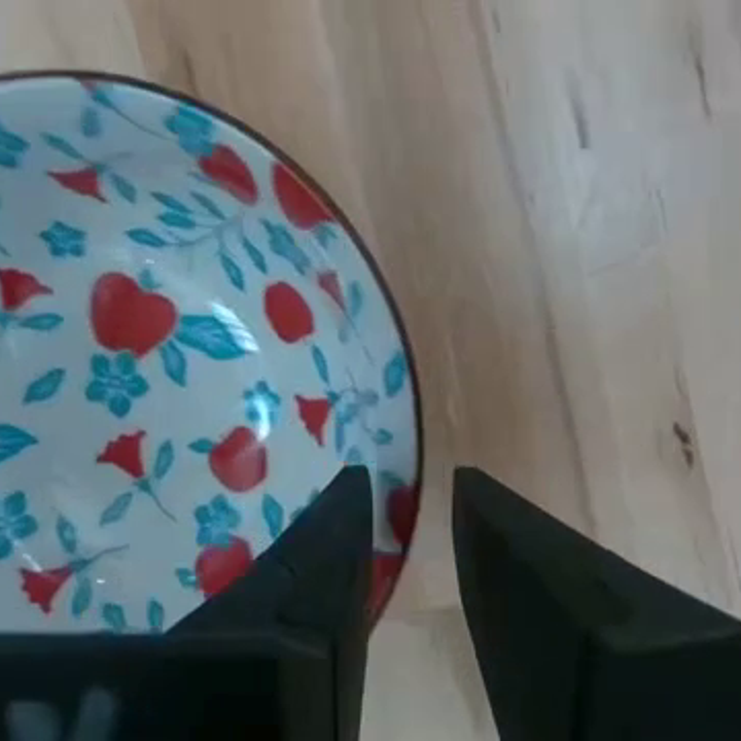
Prompt: How far is the top floral bowl near (x=77, y=363) from me, looking through this camera? Roughly is fine.
Response: 14 centimeters

Prompt: Left or right of the gripper: the top floral bowl near (x=77, y=363)?
Response: left

